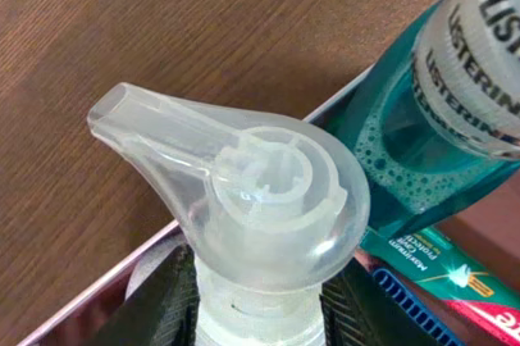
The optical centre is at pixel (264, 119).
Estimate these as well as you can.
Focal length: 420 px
Query: Express the location of the toothpaste tube relative to the camera as a 3D vector in cm, with the axes being x right, y down, z forward.
Result: (7.5, 6.4, 19.3)
